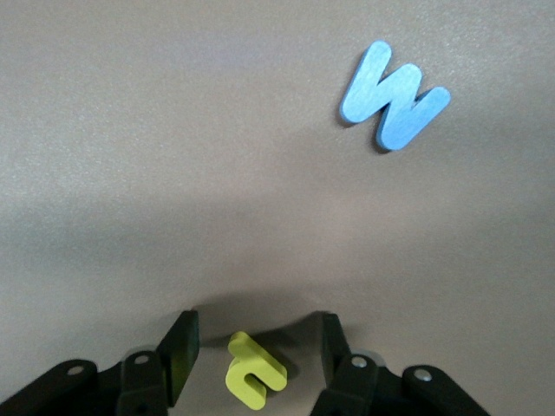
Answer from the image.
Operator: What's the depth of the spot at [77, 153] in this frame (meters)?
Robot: 0.141
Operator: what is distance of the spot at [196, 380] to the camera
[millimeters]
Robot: 160
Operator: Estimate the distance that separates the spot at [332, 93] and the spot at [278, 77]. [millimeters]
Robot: 23
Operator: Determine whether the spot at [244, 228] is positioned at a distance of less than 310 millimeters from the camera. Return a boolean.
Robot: true
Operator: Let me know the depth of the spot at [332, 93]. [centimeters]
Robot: 13.8
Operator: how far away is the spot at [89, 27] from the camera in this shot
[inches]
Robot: 5.2
